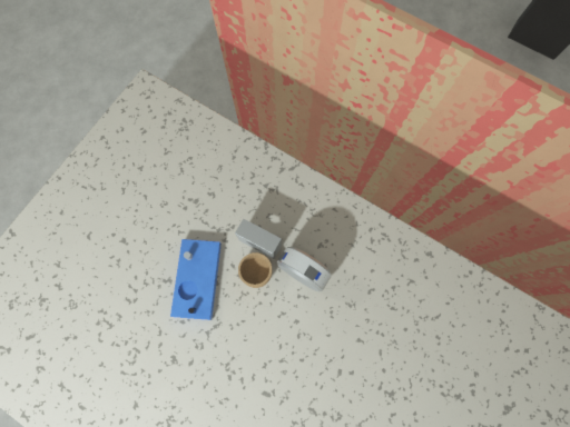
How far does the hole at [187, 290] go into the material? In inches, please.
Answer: 0.4 in
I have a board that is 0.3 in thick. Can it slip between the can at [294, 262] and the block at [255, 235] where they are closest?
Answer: yes
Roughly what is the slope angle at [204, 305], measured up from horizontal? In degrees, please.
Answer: 0 deg
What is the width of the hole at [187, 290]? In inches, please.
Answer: 1.3 in
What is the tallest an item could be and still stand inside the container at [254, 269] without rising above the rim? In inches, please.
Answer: 1.2 in
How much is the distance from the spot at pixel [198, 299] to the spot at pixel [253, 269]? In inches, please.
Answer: 4.0 in
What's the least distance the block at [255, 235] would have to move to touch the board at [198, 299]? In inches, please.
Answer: 1.2 in
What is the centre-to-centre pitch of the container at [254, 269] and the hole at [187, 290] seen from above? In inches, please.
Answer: 4.5 in
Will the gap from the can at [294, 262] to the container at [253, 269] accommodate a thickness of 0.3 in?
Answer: yes
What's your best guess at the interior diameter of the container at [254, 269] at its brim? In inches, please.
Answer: 1.9 in
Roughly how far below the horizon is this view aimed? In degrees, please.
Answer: 75 deg
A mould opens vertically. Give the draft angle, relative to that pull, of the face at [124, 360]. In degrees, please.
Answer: 90 deg
